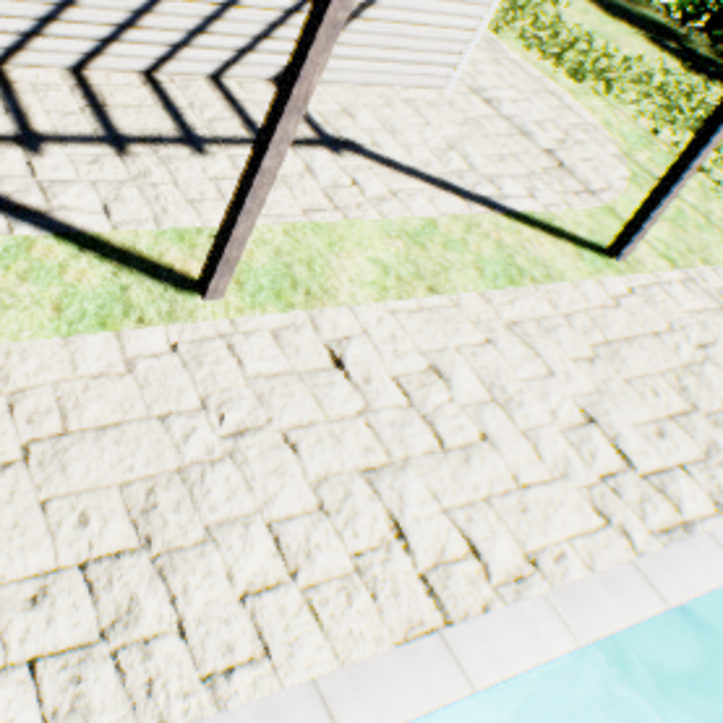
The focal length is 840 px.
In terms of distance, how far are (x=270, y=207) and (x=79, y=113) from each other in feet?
6.36

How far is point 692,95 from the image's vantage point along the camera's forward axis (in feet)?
47.0

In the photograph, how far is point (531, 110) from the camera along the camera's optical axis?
1132cm

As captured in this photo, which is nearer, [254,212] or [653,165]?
[254,212]

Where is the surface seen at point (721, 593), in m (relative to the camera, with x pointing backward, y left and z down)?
(-7.30, -2.51, 1.58)

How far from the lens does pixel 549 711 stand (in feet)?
25.4

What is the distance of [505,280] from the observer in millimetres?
7982

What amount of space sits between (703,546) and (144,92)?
5795 mm

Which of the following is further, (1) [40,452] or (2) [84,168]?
(2) [84,168]

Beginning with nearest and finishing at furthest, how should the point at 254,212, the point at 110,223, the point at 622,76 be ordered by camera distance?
the point at 254,212 → the point at 110,223 → the point at 622,76

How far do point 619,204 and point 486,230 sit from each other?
2453 millimetres

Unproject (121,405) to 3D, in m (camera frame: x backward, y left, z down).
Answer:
(-5.05, 1.47, 0.27)

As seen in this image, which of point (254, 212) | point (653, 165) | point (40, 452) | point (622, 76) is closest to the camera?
point (40, 452)

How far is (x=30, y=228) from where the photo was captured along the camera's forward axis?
18.7ft

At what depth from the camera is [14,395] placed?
4.73 m

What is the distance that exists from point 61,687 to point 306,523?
5.55 feet

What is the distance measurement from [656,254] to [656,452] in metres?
3.24

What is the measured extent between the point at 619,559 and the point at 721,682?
379 cm

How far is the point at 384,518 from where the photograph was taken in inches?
214

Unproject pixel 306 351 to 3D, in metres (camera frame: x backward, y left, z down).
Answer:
(-6.14, 0.42, -0.10)

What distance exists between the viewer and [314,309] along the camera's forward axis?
651 centimetres

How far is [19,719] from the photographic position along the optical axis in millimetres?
3718

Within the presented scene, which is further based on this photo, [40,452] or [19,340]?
[19,340]
